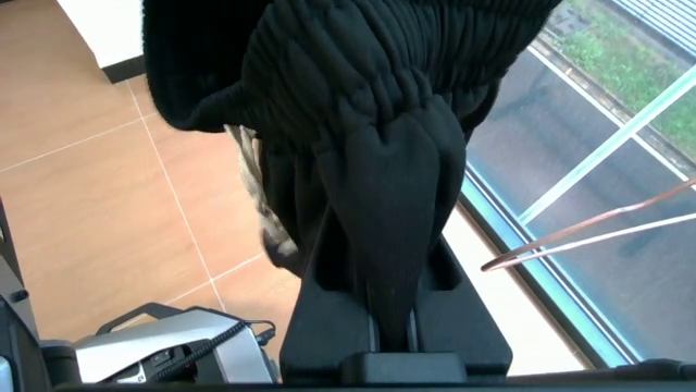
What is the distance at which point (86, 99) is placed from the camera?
1539 mm

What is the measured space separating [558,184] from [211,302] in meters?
1.196

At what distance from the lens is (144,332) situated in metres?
0.894

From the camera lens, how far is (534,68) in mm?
977

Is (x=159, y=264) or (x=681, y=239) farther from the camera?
(x=159, y=264)

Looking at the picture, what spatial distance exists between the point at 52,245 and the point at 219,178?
62.6cm

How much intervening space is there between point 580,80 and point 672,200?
0.363 m

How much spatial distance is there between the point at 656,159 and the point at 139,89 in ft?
6.099

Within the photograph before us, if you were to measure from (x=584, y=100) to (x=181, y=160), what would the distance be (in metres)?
1.381

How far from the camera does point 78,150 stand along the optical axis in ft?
4.674

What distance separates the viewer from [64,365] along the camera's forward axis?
402 millimetres

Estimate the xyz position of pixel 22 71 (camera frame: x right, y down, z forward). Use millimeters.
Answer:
(-1490, -581, 1595)

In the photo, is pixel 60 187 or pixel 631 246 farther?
pixel 60 187

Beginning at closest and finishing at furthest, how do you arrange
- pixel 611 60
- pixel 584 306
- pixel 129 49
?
pixel 611 60 < pixel 584 306 < pixel 129 49

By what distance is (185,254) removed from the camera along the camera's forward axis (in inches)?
48.90

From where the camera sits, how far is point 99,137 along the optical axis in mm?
1452

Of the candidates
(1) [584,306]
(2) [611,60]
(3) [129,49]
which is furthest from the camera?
(3) [129,49]

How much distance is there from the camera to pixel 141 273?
1205 mm

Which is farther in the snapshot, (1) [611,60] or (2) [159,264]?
(2) [159,264]

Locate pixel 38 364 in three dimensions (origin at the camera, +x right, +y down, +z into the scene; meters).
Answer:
(-0.307, 0.167, 0.347)

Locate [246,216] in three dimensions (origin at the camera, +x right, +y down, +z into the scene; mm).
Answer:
(-365, 69, 1294)

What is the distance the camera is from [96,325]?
3.704 ft

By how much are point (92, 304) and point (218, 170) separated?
61.8 cm
